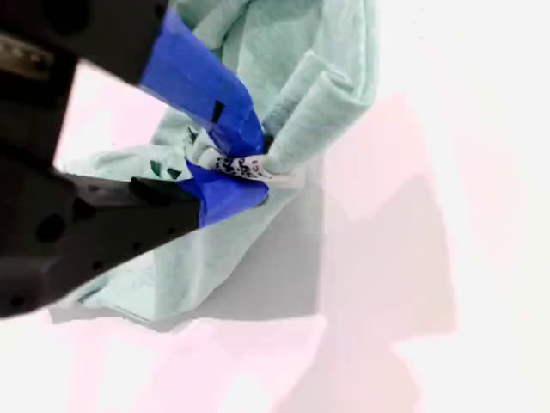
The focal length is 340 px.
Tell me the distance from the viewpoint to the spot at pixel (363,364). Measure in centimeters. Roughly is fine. Around 17 centimeters.
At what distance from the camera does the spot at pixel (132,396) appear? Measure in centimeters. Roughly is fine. Around 21 centimeters.
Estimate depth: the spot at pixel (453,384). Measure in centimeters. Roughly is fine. Around 15 centimeters.
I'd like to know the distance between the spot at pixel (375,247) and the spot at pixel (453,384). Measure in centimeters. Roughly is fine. Around 7 centimeters.
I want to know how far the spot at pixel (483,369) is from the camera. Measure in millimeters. Around 148 millimeters.
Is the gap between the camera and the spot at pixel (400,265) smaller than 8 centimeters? No.
